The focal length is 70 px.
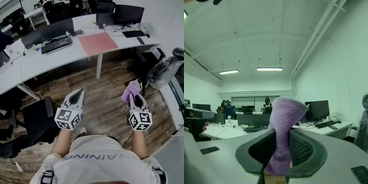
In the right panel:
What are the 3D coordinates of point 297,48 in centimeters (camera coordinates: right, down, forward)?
(88.0, -184.3, 244.7)

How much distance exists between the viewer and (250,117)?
1287 mm

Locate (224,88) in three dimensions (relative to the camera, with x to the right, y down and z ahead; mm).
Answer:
(-3815, -240, 4375)

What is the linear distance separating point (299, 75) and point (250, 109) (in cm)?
319.6

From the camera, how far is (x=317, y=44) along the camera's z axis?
175.5 cm

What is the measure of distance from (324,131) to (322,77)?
161.1 centimetres

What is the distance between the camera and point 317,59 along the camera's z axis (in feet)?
6.142

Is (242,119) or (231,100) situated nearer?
(242,119)

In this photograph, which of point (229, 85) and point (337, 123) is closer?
point (337, 123)

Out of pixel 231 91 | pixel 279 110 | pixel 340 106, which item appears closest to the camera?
pixel 279 110

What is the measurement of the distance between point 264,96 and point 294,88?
83.44 inches

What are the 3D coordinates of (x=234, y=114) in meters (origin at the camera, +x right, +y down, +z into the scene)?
(-1.380, 0.730, 2.019)

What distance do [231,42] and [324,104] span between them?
367.3cm

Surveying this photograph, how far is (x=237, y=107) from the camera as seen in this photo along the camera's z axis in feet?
14.830

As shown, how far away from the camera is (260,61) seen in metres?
3.349

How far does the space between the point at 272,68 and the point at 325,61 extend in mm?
2111

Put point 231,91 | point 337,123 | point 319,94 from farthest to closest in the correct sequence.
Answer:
point 231,91, point 319,94, point 337,123

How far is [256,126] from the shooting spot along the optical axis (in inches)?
49.60

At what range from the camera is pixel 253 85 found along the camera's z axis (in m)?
4.414

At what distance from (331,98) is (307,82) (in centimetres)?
145.6

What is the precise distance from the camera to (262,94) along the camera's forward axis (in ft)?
14.599

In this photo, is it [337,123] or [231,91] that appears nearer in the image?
[337,123]

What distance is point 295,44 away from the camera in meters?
2.279
